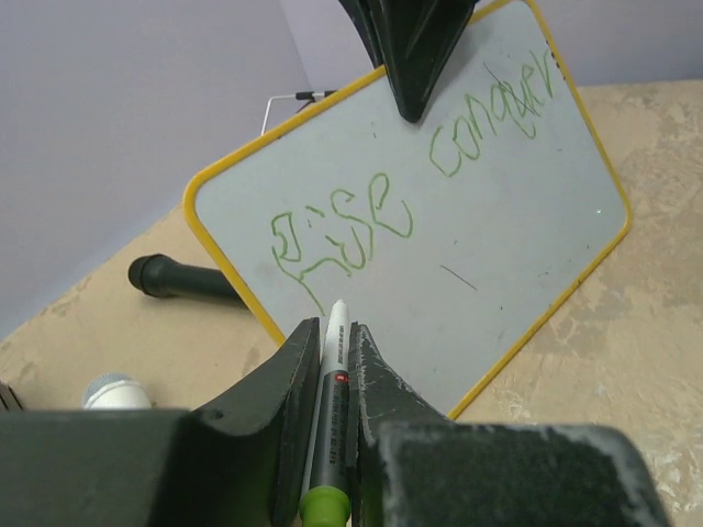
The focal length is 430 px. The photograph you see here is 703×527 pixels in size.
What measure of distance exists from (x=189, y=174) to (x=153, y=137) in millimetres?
81

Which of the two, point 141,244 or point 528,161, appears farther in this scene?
point 141,244

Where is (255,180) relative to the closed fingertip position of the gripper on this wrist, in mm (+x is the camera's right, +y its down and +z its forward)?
(-47, -71, 82)

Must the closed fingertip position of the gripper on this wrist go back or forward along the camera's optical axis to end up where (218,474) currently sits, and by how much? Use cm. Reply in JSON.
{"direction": "back", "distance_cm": 10.1}

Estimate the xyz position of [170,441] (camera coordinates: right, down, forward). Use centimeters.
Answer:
(-1.5, 1.4, 3.4)

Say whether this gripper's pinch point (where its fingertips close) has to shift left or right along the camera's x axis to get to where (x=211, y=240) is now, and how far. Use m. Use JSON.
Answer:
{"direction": "left", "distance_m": 0.068}

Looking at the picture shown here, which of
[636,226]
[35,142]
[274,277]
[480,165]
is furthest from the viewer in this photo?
[35,142]

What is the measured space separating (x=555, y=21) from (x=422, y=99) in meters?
0.46

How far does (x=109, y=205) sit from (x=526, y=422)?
629 mm

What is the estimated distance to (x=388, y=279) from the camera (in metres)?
0.26

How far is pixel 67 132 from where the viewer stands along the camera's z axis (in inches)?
22.54

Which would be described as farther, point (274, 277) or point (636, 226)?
point (636, 226)

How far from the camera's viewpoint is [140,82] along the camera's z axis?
0.63m

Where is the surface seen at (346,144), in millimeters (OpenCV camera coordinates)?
(-7, -73, 254)

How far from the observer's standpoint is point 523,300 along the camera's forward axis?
0.31m

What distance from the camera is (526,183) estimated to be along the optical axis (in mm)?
314

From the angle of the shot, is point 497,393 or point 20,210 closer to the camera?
point 497,393

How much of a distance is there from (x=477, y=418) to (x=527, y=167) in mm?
183

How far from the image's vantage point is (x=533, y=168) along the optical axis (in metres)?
0.32

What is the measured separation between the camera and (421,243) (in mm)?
274

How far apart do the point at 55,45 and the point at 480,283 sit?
0.61m

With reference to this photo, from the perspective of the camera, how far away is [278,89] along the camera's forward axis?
2.760 ft

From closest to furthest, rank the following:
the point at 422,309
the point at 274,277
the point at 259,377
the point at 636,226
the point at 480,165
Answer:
the point at 259,377, the point at 274,277, the point at 422,309, the point at 480,165, the point at 636,226

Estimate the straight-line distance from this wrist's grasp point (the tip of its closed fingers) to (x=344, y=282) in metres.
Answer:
0.10

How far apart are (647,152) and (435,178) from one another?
29.1 cm

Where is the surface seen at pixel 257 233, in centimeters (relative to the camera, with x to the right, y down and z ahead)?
(-5.4, -1.8, 22.9)

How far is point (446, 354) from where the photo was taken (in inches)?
11.04
